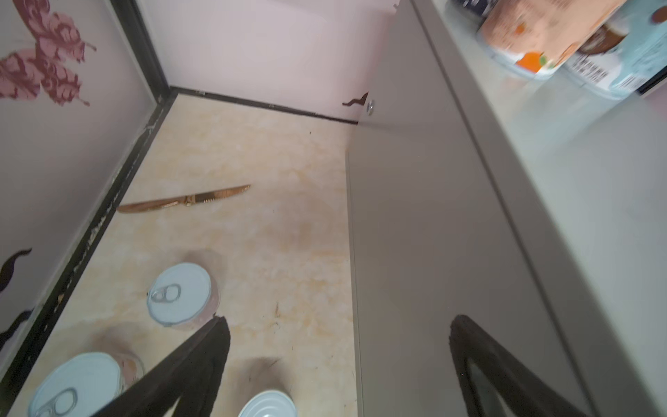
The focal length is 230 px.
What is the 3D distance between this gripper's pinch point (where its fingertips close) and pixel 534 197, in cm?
11.5

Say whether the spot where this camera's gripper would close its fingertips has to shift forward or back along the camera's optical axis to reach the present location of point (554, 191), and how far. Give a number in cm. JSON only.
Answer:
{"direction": "forward", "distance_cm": 2.3}

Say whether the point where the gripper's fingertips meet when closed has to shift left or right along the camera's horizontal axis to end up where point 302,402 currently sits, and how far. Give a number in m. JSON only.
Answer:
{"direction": "left", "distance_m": 0.048}

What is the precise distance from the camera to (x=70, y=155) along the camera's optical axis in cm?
38.7

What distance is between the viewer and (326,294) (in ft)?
1.33

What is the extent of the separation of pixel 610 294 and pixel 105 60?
2.286 ft

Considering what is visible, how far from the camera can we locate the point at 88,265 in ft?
1.16

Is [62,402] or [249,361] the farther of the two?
[249,361]

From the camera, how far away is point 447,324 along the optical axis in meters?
0.17

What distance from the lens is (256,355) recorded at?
1.120 ft

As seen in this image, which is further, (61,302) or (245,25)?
(245,25)

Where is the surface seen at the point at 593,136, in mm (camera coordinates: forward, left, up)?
(159, -176, 39)

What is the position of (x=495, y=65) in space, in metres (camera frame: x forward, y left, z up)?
(0.184, -0.125, 0.097)

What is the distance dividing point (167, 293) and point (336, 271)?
254 mm

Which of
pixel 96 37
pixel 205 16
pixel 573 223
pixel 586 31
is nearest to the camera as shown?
pixel 573 223

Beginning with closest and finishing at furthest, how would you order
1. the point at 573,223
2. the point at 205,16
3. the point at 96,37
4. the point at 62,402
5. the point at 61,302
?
the point at 573,223 → the point at 62,402 → the point at 61,302 → the point at 96,37 → the point at 205,16

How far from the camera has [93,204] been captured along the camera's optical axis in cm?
43.8

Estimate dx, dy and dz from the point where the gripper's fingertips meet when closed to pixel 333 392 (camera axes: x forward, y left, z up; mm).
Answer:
(245, 5, -213)

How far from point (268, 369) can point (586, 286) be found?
37.0 cm

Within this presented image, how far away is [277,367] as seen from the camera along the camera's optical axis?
33.9 cm

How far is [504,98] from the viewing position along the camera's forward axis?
158 mm

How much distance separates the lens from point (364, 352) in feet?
1.09

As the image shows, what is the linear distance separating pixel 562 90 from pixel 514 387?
227 mm

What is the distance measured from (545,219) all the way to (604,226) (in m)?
0.03

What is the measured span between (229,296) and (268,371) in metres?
0.12

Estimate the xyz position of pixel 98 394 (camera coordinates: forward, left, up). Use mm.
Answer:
(247, 252, -194)

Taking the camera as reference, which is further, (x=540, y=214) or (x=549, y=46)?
(x=549, y=46)
